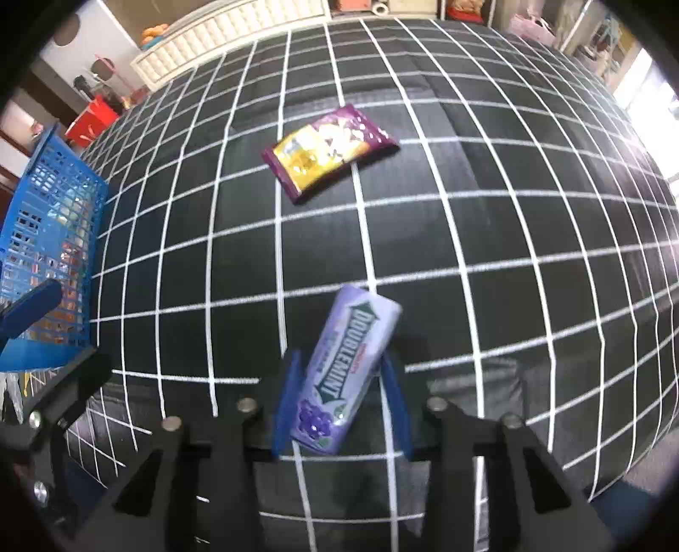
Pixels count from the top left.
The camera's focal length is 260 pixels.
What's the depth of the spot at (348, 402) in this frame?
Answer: 10.3 cm
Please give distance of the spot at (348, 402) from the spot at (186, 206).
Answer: 16.4 cm
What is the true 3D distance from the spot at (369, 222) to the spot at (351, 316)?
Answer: 5.3 cm
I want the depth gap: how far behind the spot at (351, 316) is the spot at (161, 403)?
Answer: 2.1 cm
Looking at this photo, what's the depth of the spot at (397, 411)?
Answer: 8.3 cm
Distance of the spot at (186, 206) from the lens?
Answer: 15.5 cm
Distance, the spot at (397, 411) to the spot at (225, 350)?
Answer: 9.5 cm
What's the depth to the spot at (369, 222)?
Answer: 13.1 cm
